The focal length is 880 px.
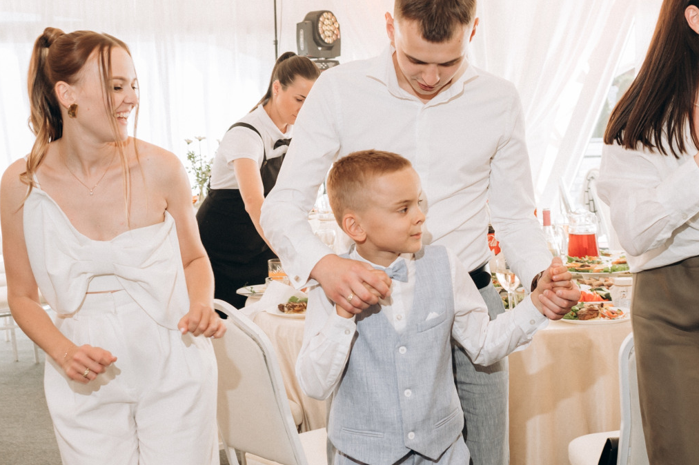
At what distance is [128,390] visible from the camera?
6.57ft

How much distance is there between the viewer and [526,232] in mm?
1963

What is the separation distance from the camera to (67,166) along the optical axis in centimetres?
212

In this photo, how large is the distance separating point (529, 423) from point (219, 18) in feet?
22.4

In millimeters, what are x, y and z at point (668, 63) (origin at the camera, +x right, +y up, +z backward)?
(725, 385, -1953)

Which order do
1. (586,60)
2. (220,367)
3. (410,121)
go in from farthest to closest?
(586,60) → (220,367) → (410,121)

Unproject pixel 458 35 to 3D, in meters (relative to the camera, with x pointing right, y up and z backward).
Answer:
(0.22, 0.39, -1.72)

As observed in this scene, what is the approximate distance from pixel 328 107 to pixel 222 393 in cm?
106

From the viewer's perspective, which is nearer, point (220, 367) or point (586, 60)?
point (220, 367)

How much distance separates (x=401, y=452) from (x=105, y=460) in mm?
675

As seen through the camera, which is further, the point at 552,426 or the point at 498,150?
the point at 552,426

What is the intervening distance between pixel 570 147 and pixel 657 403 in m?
5.85

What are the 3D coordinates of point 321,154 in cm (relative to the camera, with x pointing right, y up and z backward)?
(-6, 17, -192)

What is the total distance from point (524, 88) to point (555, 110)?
0.38 meters

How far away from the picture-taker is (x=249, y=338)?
2.34 m

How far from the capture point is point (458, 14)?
1.70 metres

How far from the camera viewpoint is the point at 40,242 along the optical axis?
206cm

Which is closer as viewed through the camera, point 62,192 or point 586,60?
point 62,192

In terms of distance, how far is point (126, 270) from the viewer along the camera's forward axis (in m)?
2.05

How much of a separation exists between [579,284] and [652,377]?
4.11 ft

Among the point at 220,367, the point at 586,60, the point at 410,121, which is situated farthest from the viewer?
the point at 586,60

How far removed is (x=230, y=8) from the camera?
8.71 metres

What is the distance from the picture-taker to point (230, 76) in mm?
8770
